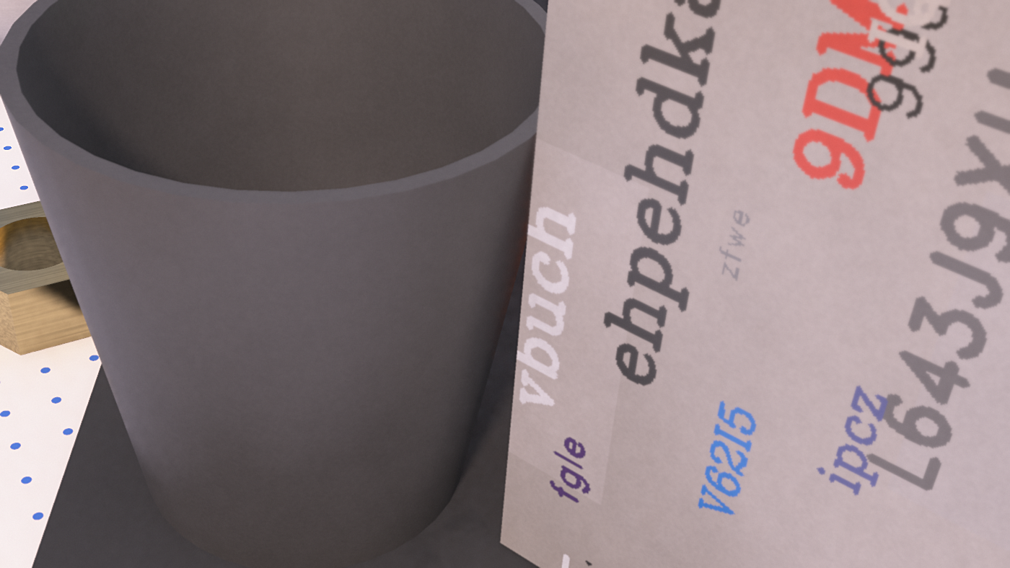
(1) Tell me how far into the scene the point at (770, 237) sits, measured from the camera. Report lengths in centimetres. Reply in plain English.
Solution: Looking through the camera, the point at (770, 237) is about 18.1 centimeters away.
(2) How much distance separates the camera from the cup at pixel (287, 305) (centimetres)? Reply in plain English.
Solution: The z-distance from the camera to the cup at pixel (287, 305) is 19.4 centimeters.
(3) Estimate the camera's range to the point at (648, 135). Report lengths in centimetres. Reply in plain English.
Solution: The image puts the point at (648, 135) at a depth of 18.5 centimeters.
(4) Distance of the point at (259, 112) from the lens (centimetres)? Reply in plain English.
Solution: In camera coordinates, the point at (259, 112) has a depth of 26.3 centimeters.
(5) between the point at (441, 132) and the point at (14, 125) which is further from camera
Reply in plain English.
Solution: Of the pair the point at (441, 132) and the point at (14, 125), the one farther out is the point at (441, 132).
(6) Are the camera and the point at (804, 401) separated by more than 8 centimeters? Answer yes or no.
Solution: Yes
